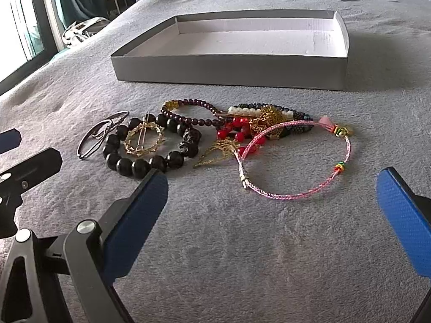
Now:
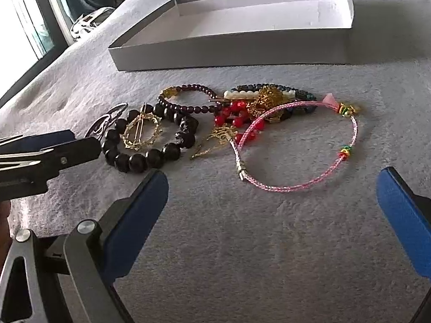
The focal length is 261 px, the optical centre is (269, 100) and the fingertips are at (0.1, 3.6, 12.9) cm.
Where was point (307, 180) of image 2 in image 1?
[306, 190]
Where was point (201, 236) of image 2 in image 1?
[207, 238]
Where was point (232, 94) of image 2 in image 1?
[236, 110]
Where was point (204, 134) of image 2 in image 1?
[207, 146]
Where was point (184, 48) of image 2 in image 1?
[186, 64]
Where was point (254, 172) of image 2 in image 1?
[256, 181]
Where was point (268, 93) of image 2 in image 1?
[270, 111]
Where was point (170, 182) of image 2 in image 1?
[171, 185]
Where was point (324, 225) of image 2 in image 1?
[322, 230]
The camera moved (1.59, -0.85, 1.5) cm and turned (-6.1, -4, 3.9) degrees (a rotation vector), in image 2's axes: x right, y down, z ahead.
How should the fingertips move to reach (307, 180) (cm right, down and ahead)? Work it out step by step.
Same point in image 1: (306, 190)
Lens distortion: small
Without the rotation = (306, 190) rotated by (6.1, 4, -3.9) degrees = (328, 158)
Parallax in y = 158 - 180 = -22 px
Pixels from centre = 158 - 100 = 58 px
Depth = (focal length × move down - pixels from centre × move ahead) / parallax = (261 × (-0.85) - 58 × 1.5) / (-22) = (-221.85 - 87) / (-22) = -308.85 / (-22) = 14.0 cm
Right of the camera ≈ 2.1 cm
Down from the camera ≈ 4.5 cm
Offset = (right, down, depth) - fingertips = (2.1, 4.5, 14.0) - (0.1, 3.6, 12.9) = (2.0, 0.9, 1.1) cm
Between the fingers? maybe
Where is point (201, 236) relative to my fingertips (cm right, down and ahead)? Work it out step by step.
Same point in image 1: (207, 238)
Lens distortion: noticeable, but triangulation still works here
Without the rotation = (207, 238) rotated by (6.1, 4, -3.9) degrees = (236, 206)
Parallax in x = 236 - 201 = 35 px
Pixels from centre = 236 - 269 = -33 px
Depth = (focal length × move right - pixels from centre × move ahead) / parallax = (261 × 1.59 - (-33) × 1.5) / 35 = (414.99 - (-49.5)) / 35 = 464.49 / 35 = 13.3 cm
Right of the camera ≈ -4.0 cm
Down from the camera ≈ 7.9 cm
Offset = (right, down, depth) - fingertips = (-4.0, 7.9, 13.3) - (0.1, 3.6, 12.9) = (-4.1, 4.3, 0.4) cm
Between the fingers? no
